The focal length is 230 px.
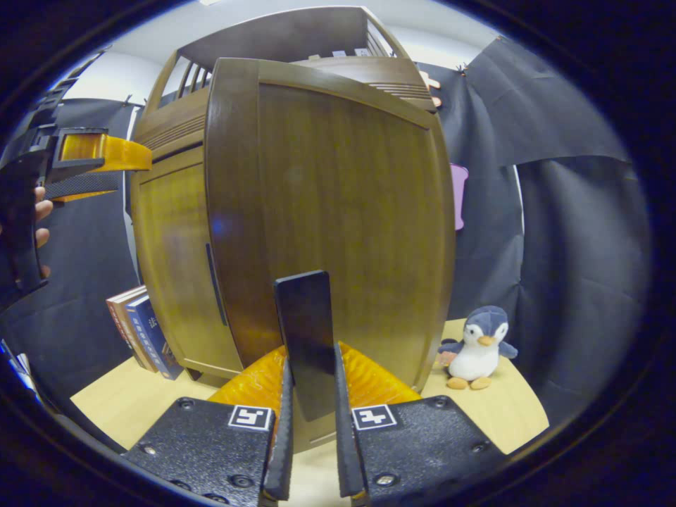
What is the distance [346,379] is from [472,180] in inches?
37.49

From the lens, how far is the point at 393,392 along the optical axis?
0.254 ft

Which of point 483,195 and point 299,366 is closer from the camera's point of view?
point 299,366

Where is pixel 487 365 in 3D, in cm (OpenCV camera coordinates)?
(34.4, 27.3, 36.1)

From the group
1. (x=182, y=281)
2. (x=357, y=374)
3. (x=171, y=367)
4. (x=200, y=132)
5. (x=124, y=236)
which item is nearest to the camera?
(x=357, y=374)

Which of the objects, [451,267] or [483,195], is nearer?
[451,267]

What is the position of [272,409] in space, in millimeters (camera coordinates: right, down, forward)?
(-23, 69, 65)

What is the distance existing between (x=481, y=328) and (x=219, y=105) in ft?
1.691

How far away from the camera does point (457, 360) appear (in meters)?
0.405

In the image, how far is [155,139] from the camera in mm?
236

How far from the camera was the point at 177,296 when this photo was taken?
0.326 m

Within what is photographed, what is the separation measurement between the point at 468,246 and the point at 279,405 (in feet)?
3.132

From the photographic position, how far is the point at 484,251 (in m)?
0.822

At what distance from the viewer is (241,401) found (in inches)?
2.64

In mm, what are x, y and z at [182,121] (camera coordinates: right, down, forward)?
(-236, -244, 234)

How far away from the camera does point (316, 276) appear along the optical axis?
119 millimetres

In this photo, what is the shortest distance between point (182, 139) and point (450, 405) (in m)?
0.425

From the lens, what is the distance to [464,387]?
38.1 cm

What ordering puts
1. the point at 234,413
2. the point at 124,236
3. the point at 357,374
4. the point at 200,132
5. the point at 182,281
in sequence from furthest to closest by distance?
the point at 124,236, the point at 182,281, the point at 200,132, the point at 357,374, the point at 234,413

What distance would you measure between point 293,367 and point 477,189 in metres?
0.962

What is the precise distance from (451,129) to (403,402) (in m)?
1.014

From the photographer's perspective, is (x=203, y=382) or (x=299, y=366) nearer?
(x=299, y=366)

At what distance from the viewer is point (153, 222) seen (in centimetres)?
28.4
